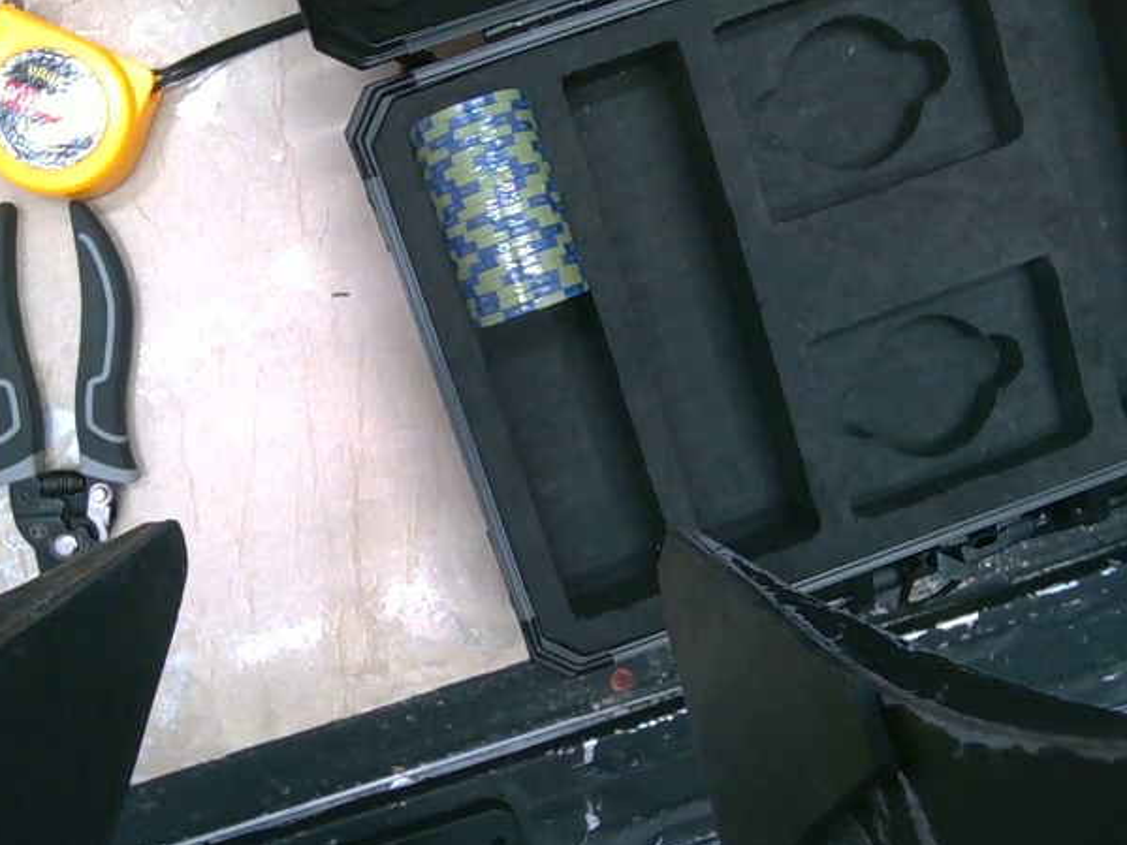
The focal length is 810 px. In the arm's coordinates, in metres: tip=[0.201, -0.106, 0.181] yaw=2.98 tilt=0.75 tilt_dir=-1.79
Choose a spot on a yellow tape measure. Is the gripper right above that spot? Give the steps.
Yellow tape measure: at (61, 100)
Spot straight below the gripper: (416, 428)
Gap right in the picture ≈ -0.123 m
Gap up in the picture ≈ 0.117 m
Picture right, in the arm's axes = (cos(yaw), sin(yaw)) = (cos(2.98), sin(2.98)) = (-0.987, 0.161)
Picture up, in the arm's axes = (-sin(yaw), cos(yaw)) = (-0.161, -0.987)
Move = gap right * picture right + gap up * picture up = -0.123 * (-0.987, 0.161) + 0.117 * (-0.161, -0.987) = (0.103, -0.135) m
Target = tip + move = (0.201, -0.106) + (0.103, -0.135) = (0.304, -0.241) m
Length of the move = sqrt(0.103^2 + (-0.135)^2) = 0.170 m
Lined up (within 0.02 m)? 0.170 >= 0.02, so no
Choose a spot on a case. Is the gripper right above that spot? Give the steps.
Case: at (898, 149)
Spot straight below the gripper: (416, 428)
Gap right in the picture ≈ 0.166 m
Gap up in the picture ≈ 0.102 m
Picture right, in the arm's axes = (cos(yaw), sin(yaw)) = (cos(2.98), sin(2.98)) = (-0.987, 0.161)
Picture up, in the arm's axes = (-sin(yaw), cos(yaw)) = (-0.161, -0.987)
Move = gap right * picture right + gap up * picture up = 0.166 * (-0.987, 0.161) + 0.102 * (-0.161, -0.987) = (-0.180, -0.074) m
Target = tip + move = (0.201, -0.106) + (-0.180, -0.074) = (0.021, -0.180) m
Length of the move = sqrt((-0.180)^2 + (-0.074)^2) = 0.195 m
Lined up (within 0.02 m)? 0.195 >= 0.02, so no
